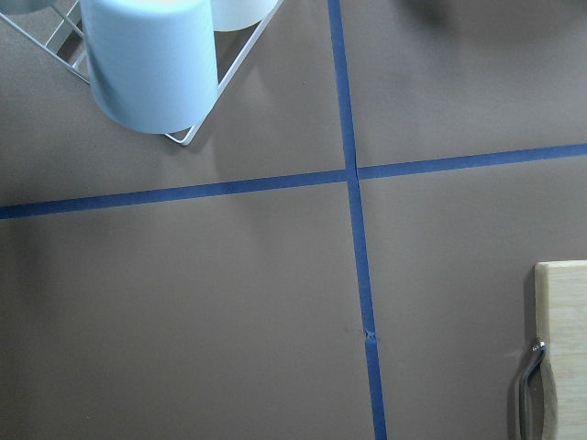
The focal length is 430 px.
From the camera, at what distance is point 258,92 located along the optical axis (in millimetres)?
344

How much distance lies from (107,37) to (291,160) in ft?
0.563

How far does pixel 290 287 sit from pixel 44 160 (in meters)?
0.221

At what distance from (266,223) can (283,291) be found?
0.189ft

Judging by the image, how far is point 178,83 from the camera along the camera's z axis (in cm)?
22.6

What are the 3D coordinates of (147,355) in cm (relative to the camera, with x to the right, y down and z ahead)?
(-11.8, 10.7, 34.3)

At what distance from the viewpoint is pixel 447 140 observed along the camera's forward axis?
0.348m

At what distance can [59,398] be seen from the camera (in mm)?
342

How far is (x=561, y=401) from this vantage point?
0.336 meters

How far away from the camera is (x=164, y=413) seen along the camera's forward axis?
344mm

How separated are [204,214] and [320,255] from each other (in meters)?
0.100

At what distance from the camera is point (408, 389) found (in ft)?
1.145

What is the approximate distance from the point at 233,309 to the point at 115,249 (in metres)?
0.106

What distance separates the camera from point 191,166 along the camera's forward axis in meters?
0.343

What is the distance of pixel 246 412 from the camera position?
1.135 feet

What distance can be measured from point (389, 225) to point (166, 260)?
0.598 ft

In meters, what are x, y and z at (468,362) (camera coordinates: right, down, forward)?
(0.143, 0.115, 0.350)

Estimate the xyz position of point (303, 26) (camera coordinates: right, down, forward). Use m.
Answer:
(0.007, -0.158, 0.344)
